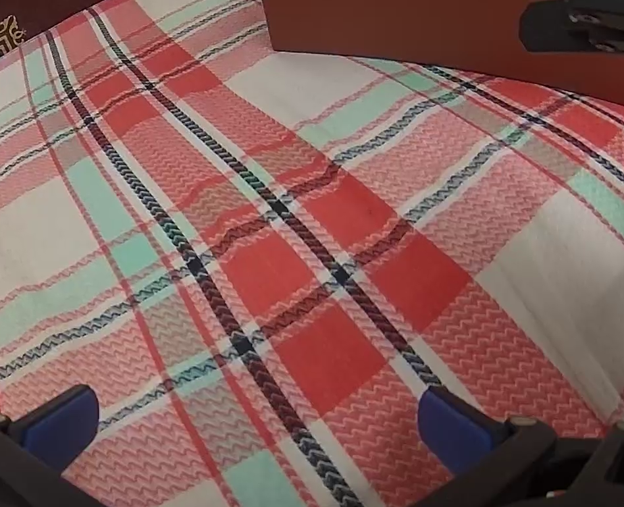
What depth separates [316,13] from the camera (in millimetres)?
287

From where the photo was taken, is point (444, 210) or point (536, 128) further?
point (536, 128)

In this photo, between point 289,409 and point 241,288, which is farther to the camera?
point 241,288

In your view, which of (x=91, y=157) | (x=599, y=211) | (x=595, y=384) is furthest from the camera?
(x=91, y=157)

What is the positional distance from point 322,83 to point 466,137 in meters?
0.099

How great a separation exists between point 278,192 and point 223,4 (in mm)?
234

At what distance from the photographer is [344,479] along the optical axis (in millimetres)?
151

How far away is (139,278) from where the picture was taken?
212 millimetres

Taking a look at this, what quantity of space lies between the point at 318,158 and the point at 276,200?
3.6 cm

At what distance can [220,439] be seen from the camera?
0.533 feet

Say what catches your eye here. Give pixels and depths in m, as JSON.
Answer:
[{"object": "bare cloth", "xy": [204, 220], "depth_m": 0.230}]

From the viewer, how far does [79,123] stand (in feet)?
0.989

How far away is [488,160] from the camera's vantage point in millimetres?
227

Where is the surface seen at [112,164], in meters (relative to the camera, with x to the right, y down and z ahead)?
(-0.115, -0.053, 0.267)

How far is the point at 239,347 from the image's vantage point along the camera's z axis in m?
0.185

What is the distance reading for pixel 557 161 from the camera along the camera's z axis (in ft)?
0.736

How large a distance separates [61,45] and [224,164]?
0.258m

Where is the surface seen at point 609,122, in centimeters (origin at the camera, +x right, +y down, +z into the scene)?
(17.4, -7.7, 24.2)
